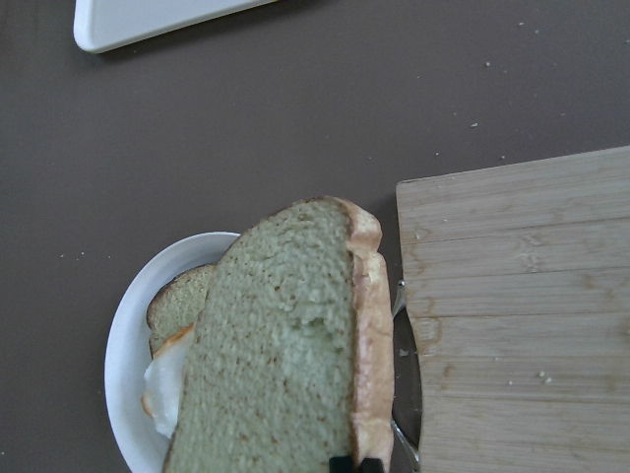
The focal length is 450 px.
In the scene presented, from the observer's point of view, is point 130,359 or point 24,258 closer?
point 130,359

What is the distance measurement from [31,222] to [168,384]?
0.279m

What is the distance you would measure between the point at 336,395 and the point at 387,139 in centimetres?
20.4

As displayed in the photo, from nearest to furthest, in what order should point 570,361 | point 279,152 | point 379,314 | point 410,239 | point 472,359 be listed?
point 379,314 → point 570,361 → point 472,359 → point 410,239 → point 279,152

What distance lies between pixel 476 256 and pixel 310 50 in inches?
7.86

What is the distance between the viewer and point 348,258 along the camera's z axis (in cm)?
16.1

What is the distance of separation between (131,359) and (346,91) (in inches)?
10.50

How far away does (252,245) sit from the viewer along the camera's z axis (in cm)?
19.7

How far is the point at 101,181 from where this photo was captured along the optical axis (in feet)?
1.388

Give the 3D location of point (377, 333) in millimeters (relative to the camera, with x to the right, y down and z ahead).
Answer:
(21, 33, 152)

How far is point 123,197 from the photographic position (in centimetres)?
40.9

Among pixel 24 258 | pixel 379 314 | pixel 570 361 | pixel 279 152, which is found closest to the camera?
pixel 379 314

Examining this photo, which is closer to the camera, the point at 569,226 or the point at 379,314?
the point at 379,314

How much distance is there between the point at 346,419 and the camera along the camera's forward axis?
14.4cm

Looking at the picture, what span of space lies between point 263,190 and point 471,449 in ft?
0.719

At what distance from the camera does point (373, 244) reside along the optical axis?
0.167 meters

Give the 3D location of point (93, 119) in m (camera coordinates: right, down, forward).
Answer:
(-0.216, -0.111, 0.439)

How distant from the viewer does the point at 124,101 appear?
1.392ft

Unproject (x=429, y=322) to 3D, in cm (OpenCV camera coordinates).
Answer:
(6.6, 5.1, 26.5)

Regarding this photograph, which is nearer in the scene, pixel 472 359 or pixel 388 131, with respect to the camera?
pixel 472 359

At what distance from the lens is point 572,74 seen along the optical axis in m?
0.268

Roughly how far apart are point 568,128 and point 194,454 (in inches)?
10.21

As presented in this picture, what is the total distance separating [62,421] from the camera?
406mm
